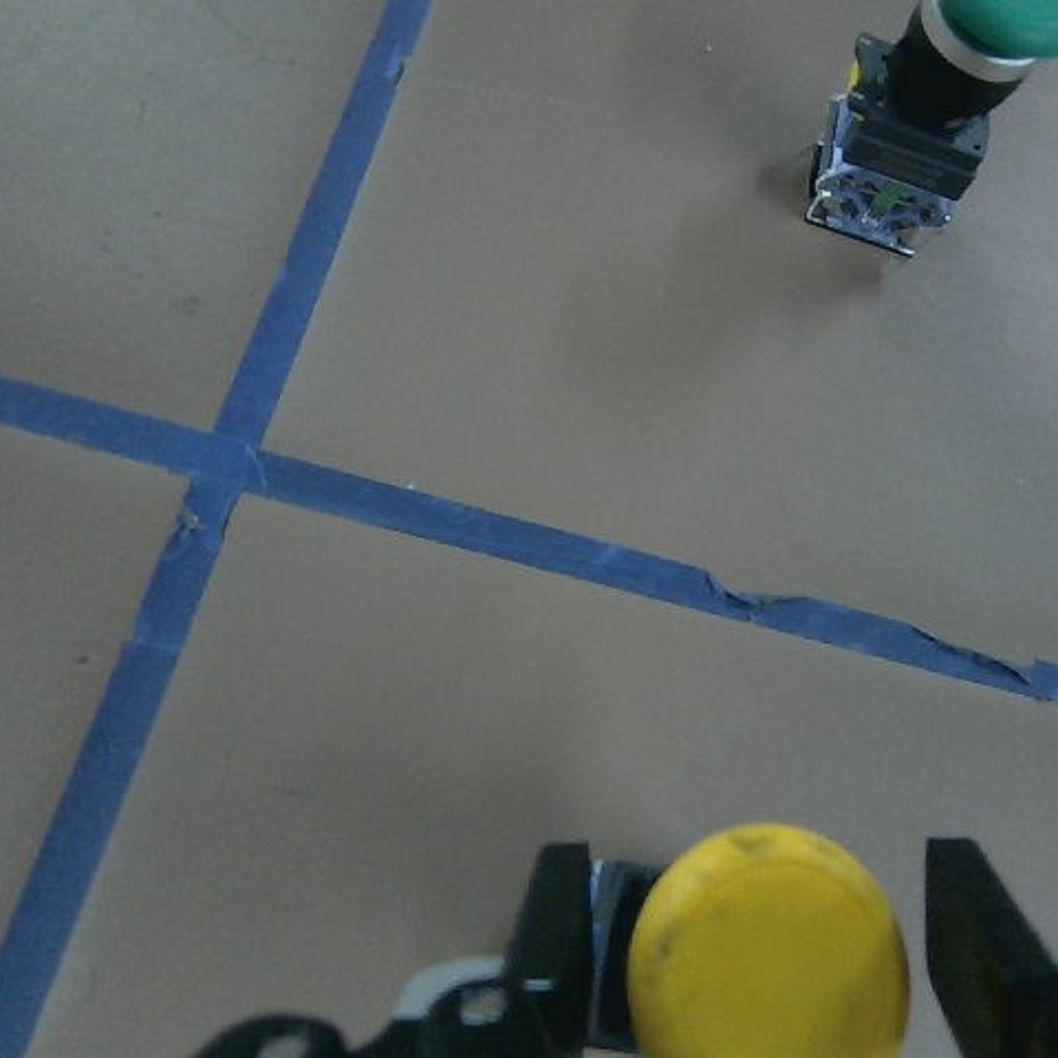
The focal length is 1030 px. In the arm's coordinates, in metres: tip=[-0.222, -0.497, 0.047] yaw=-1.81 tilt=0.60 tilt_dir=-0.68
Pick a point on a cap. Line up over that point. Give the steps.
Cap: at (770, 944)
Where the gripper would land: (756, 898)
Offset right in the picture: about -0.005 m
Offset up in the picture: about -0.007 m
Picture right, in the arm's axes = (cos(yaw), sin(yaw)) = (cos(-1.81), sin(-1.81)) = (-0.237, -0.972)
Picture up, in the arm's axes = (-sin(yaw), cos(yaw)) = (0.972, -0.237)
Move = offset right * picture right + offset up * picture up = -0.005 * (-0.237, -0.972) + (-0.007) * (0.972, -0.237) = (-0.006, 0.007) m
Target = tip + move = (-0.222, -0.497) + (-0.006, 0.007) = (-0.228, -0.490) m
Length of the move = sqrt((-0.006)^2 + 0.007^2) = 0.009 m
Lined up before moving (within 0.02 m)? 0.009 < 0.02, so yes
